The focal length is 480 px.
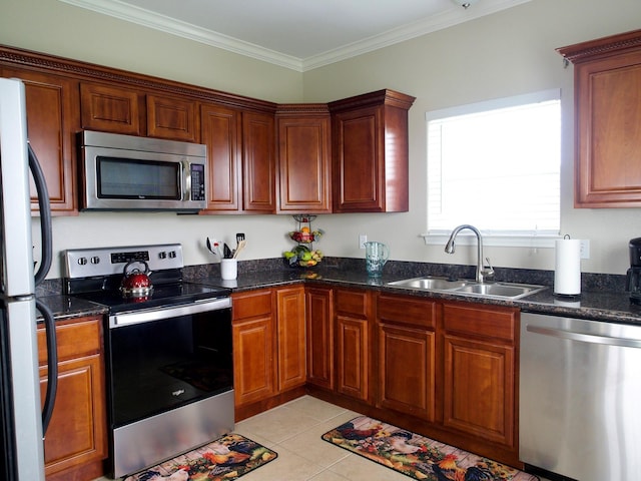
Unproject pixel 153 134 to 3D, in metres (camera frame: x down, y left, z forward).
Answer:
(-0.65, 1.03, 2.96)

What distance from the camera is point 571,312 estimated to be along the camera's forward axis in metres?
2.24

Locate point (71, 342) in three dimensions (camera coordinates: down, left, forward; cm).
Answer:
(49, 120, 230)

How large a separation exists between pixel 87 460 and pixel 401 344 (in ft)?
5.96

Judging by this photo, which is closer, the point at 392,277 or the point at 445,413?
the point at 445,413

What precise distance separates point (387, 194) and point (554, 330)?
4.94 feet

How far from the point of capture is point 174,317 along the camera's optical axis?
8.79 ft

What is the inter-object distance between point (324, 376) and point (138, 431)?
52.5 inches

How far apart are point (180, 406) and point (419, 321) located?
1.47m

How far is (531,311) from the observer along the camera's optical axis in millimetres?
2391

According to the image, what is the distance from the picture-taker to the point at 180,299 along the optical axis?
2.72 metres

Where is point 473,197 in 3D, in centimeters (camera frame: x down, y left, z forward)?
(-29, -105, 328)

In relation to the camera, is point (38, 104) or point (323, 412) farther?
point (323, 412)

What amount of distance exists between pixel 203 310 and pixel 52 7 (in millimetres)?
2020

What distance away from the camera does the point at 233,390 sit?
3033mm

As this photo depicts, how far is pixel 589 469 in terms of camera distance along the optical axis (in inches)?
87.7

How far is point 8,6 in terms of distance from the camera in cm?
269

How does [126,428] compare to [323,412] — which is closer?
[126,428]

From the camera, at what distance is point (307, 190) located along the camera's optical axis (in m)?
3.76

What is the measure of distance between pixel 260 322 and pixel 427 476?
1391 mm

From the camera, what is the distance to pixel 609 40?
7.56 ft
